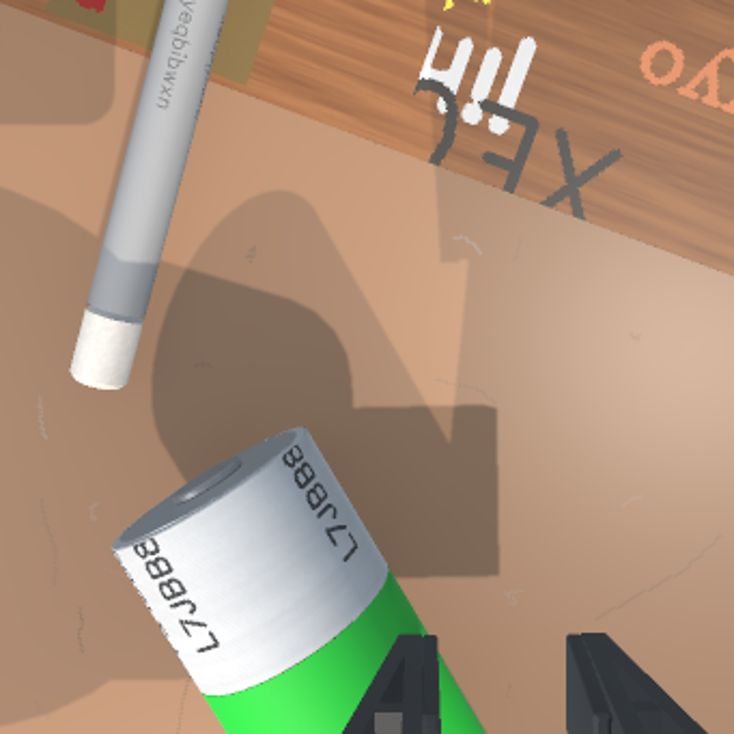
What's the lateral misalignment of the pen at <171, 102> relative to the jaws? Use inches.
1.9 in left

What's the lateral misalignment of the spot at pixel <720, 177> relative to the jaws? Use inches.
1.5 in right

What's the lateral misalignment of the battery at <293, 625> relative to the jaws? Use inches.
1.1 in left

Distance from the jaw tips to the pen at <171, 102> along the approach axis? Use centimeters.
~3.5 cm

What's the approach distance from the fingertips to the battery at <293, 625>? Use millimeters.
~11 mm

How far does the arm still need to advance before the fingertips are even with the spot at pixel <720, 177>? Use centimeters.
~4.5 cm

